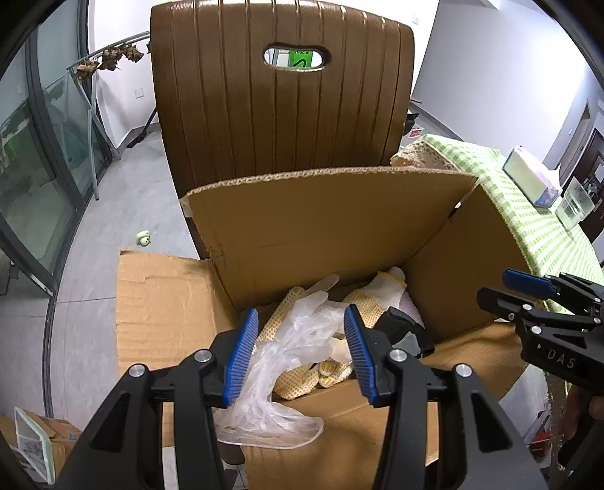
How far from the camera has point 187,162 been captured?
0.28 metres

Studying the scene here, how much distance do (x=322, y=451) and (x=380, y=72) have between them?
462mm

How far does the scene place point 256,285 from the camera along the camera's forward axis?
0.946 feet

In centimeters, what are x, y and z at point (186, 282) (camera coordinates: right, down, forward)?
(-9.6, 2.4, 17.8)

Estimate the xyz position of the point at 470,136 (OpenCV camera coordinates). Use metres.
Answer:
(2.377, -1.648, 2.283)

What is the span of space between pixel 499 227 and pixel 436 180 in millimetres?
99

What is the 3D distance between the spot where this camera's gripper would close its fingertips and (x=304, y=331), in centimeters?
12.6

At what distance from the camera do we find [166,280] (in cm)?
16.5

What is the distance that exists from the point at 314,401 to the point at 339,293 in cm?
18.8

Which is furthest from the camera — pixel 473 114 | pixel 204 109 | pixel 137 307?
pixel 473 114

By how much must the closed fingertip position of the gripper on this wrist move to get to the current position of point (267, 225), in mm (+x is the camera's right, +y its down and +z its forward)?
(-27, -59, 61)

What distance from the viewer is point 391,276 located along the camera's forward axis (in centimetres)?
36.3

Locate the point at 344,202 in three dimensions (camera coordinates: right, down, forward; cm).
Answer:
(3.8, -4.4, 19.5)

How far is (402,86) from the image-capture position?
283 millimetres

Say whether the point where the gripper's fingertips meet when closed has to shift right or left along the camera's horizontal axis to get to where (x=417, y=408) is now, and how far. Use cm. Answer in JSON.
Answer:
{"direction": "right", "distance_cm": 3.3}

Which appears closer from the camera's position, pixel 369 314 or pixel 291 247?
pixel 291 247

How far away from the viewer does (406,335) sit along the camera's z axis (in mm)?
309

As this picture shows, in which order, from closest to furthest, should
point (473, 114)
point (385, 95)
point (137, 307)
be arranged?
point (137, 307) < point (385, 95) < point (473, 114)

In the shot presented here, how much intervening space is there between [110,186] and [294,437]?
6.275 ft

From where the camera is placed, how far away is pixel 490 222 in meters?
0.20

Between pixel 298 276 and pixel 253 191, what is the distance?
0.16 meters

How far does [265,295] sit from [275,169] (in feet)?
0.64

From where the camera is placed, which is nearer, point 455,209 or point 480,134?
point 455,209

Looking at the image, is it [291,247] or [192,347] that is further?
[291,247]

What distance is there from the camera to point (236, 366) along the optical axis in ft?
0.25

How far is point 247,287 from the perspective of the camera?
0.935ft

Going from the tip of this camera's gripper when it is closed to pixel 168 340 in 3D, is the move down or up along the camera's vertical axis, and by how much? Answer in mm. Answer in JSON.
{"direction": "down", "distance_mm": 29}
